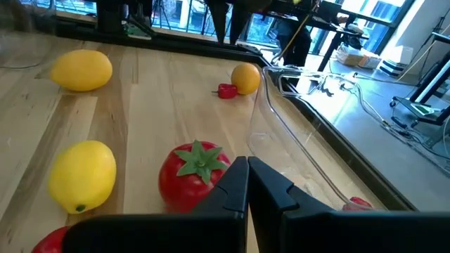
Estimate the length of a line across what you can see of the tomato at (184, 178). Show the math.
True span ≈ 6.8 cm
Edges: (165, 203), (212, 143)
Span in pixels = √((212 - 165)² + (203 - 143)²) = 76 px
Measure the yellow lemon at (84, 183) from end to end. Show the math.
True span ≈ 5.7 cm
Edges: (72, 146), (93, 208)
Span in pixels = √((93 - 72)² + (208 - 146)²) = 65 px
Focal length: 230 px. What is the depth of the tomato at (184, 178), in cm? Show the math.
Depth = focal length · true span / span in pixels = 230 · 6.8 / 76 = 20.6 cm
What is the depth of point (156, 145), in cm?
28.8
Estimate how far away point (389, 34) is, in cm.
442.1
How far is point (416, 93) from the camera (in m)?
3.382
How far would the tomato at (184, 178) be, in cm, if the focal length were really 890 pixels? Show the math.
Depth = focal length · true span / span in pixels = 890 · 6.8 / 76 = 79.6 cm
